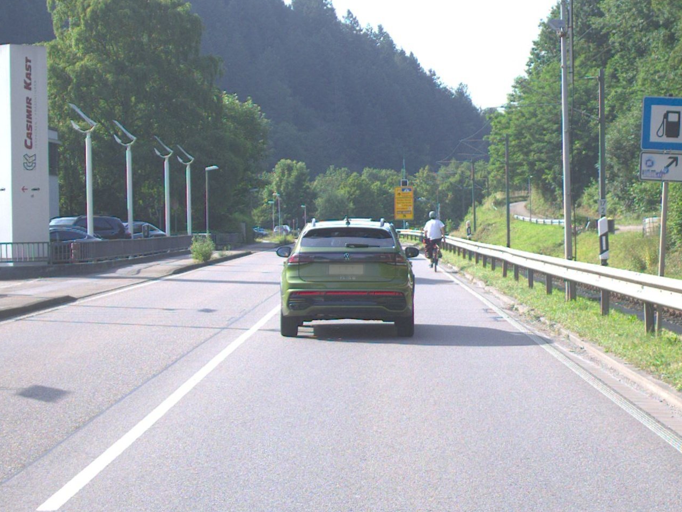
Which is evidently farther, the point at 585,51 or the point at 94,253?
the point at 94,253

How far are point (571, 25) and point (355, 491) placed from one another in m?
19.6

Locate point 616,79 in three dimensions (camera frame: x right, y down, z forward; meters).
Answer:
(11.11, -7.05, 73.85)

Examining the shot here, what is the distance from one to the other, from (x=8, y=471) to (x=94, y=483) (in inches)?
29.0

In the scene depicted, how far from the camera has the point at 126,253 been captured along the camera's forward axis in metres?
54.0

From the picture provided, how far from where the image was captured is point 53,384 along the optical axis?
16.9 meters

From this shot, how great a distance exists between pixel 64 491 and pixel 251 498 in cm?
105

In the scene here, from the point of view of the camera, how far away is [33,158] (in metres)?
49.3

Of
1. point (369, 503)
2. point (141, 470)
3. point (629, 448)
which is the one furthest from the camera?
point (629, 448)

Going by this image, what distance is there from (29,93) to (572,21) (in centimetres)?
2355

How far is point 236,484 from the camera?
10647mm

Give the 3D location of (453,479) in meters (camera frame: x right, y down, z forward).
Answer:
(0.67, 1.32, 10.94)

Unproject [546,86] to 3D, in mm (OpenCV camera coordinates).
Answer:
(8294, -6787, 73874)

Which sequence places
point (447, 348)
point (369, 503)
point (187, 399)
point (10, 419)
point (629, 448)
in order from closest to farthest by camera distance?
point (369, 503), point (629, 448), point (10, 419), point (187, 399), point (447, 348)

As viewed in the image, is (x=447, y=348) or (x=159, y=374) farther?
(x=447, y=348)

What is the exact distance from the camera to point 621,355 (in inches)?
775

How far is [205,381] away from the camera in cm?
1702

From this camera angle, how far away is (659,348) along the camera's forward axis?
19.0m

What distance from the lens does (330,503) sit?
9919mm

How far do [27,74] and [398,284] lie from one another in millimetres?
28793

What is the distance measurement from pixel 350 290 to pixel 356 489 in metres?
12.0

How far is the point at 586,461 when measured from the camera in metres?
11.7

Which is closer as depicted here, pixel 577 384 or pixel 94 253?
pixel 577 384
